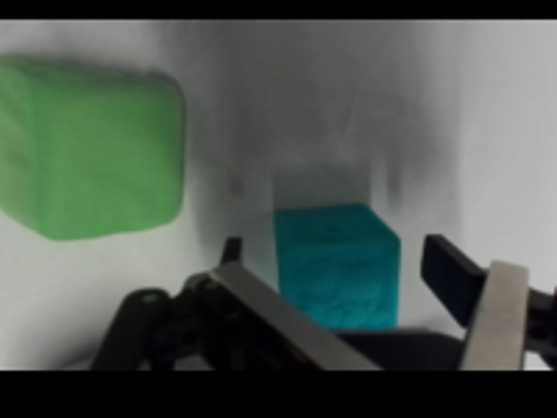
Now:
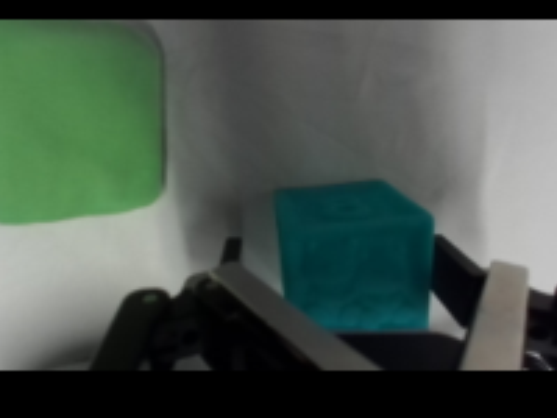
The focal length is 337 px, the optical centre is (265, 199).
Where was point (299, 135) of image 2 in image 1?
[295, 165]
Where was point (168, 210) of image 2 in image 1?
[184, 226]
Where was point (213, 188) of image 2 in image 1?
[222, 208]
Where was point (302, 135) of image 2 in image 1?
[297, 165]
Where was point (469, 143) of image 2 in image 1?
[438, 173]
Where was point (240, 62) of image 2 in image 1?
[247, 106]
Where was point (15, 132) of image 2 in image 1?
[70, 167]
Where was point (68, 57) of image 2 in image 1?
[113, 109]
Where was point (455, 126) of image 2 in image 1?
[426, 159]
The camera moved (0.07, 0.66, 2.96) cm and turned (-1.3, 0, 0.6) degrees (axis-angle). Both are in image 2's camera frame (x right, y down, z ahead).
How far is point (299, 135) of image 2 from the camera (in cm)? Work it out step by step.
Same point in image 1: (295, 165)
Lens distortion: small
Without the rotation = (295, 165) rotated by (1.3, 0, -0.6) degrees = (295, 157)
Parallax in y = 157 - 135 = 22 px
Pixels from centre = 157 - 199 = -42 px
Depth = (focal length * move down - pixels from centre * move ahead) / parallax = (337 * 0.66 - (-42) * 2.96) / 22 = (222.42 - (-124.32)) / 22 = 346.74 / 22 = 15.8 cm
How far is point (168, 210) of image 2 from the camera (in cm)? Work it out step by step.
Same point in image 1: (184, 226)
Lens distortion: small
Without the rotation = (184, 226) rotated by (1.3, 0, -0.6) degrees = (184, 219)
Parallax in x = 184 - 168 = 16 px
Pixels from centre = 184 - 265 = -81 px
Depth = (focal length * move right - pixels from centre * move ahead) / parallax = (337 * 0.07 - (-81) * 2.96) / 16 = (23.59 - (-239.76)) / 16 = 263.35 / 16 = 16.5 cm
